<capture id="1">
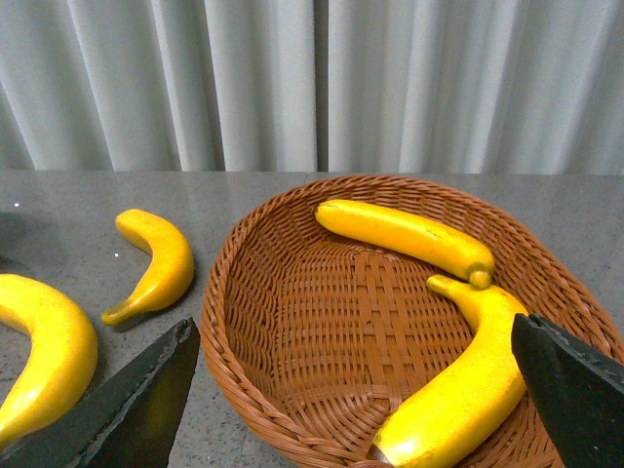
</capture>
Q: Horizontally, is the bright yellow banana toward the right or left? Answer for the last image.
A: right
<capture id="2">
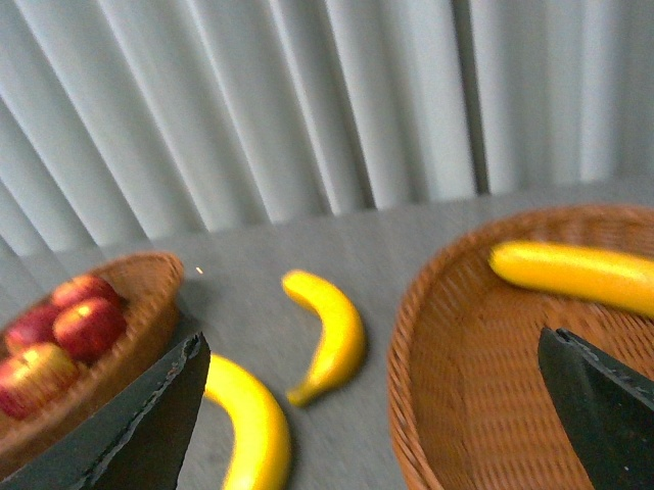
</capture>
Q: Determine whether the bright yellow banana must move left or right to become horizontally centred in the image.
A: left
